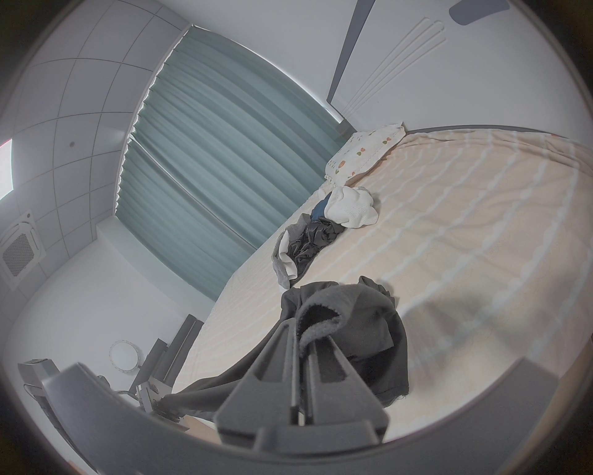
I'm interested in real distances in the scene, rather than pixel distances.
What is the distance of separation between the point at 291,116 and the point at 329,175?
2.827 feet

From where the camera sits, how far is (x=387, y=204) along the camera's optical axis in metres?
0.41

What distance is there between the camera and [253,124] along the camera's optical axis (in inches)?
54.46

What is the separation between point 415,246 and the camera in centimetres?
25.8

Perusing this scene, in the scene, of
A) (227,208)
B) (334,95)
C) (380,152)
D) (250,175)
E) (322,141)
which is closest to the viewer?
(380,152)

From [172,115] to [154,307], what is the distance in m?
2.90

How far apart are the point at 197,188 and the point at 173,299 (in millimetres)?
1923

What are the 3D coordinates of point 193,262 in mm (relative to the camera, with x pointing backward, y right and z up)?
(-2338, -1670, -404)

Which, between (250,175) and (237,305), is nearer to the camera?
(237,305)

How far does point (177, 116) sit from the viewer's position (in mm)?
1307

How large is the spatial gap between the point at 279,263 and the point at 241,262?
187.6 centimetres

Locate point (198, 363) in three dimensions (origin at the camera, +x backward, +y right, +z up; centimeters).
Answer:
(-70.4, -57.7, -74.2)

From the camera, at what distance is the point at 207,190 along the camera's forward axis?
1.75m

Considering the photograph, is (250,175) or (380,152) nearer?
(380,152)

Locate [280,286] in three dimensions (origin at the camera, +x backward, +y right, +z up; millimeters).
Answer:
(-575, -56, -178)

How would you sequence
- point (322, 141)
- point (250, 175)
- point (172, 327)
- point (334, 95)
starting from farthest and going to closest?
point (172, 327) > point (250, 175) > point (322, 141) > point (334, 95)

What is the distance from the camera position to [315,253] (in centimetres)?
56.1

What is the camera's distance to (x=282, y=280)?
1.806 feet

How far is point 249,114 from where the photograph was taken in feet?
4.38

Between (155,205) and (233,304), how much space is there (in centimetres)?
213.6

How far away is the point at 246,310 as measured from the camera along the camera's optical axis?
707 millimetres

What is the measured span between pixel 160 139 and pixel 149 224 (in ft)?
4.55

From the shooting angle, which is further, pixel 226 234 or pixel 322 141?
pixel 226 234
